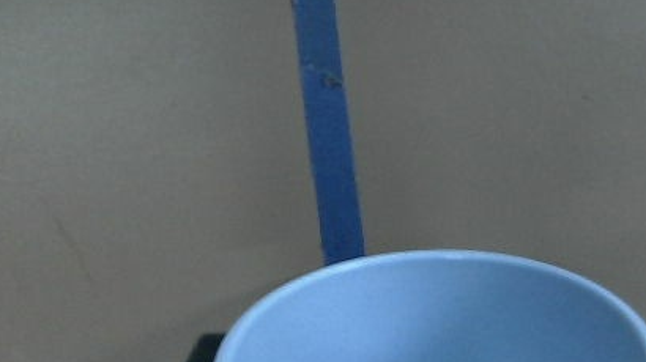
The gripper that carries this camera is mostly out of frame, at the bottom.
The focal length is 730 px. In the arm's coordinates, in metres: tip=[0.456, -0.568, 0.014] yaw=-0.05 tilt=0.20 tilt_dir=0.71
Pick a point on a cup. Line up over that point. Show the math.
Cup: at (407, 359)
Where the gripper would land: (424, 356)
Offset right in the picture ≈ -0.004 m
Offset up in the picture ≈ 0.001 m
Picture right, in the arm's axes = (cos(yaw), sin(yaw)) = (cos(-0.05), sin(-0.05)) = (0.999, -0.050)
Picture up, in the arm's axes = (-sin(yaw), cos(yaw)) = (0.050, 0.999)
Move = offset right × picture right + offset up × picture up = -0.004 × (0.999, -0.050) + 0.001 × (0.050, 0.999) = (-0.004, 0.001) m
Target = tip + move = (0.456, -0.568) + (-0.004, 0.001) = (0.452, -0.567) m
Distance to move = √((-0.004)² + 0.001²) = 0.004 m
Lined up before the move (within 0.02 m)? 0.004 < 0.02, so yes
